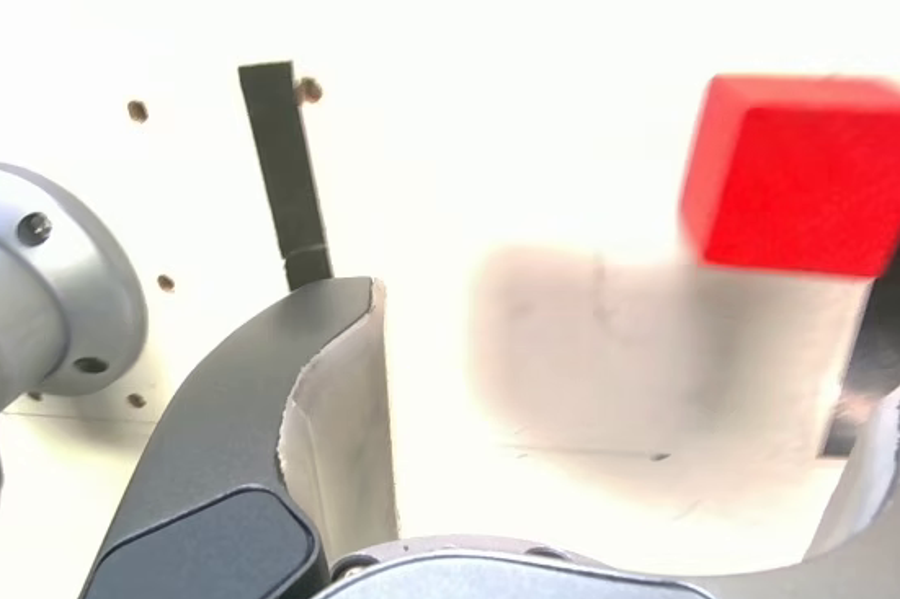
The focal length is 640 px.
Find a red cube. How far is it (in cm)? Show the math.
Position in the image: (794, 173)
Opposite edges: (788, 271), (803, 77)
Span in the image = √((803 - 788)² + (271 - 77)²) = 195 px
True span ≈ 4.8 cm
Depth = focal length × true span / span in the image = 640 × 4.8 / 195 = 15.8 cm
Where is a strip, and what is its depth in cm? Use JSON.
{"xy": [283, 162], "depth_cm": 21.6}
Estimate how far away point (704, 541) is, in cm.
25.7
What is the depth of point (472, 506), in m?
0.278
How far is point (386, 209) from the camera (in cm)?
21.6
